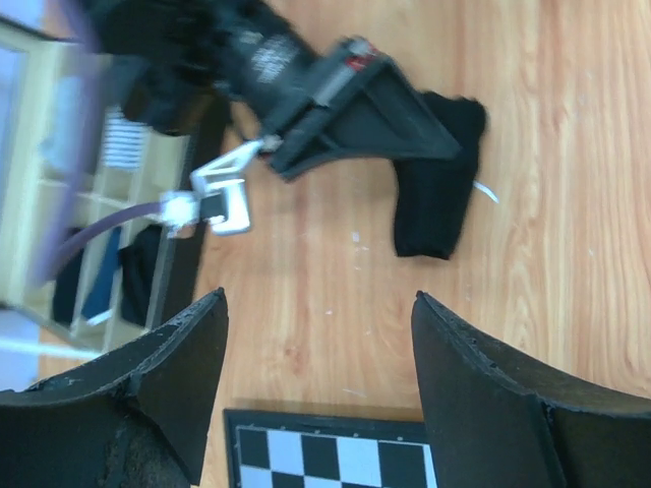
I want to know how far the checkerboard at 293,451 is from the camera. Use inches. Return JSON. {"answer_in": 14.8}
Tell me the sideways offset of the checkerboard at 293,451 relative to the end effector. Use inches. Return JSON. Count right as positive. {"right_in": -1.0}
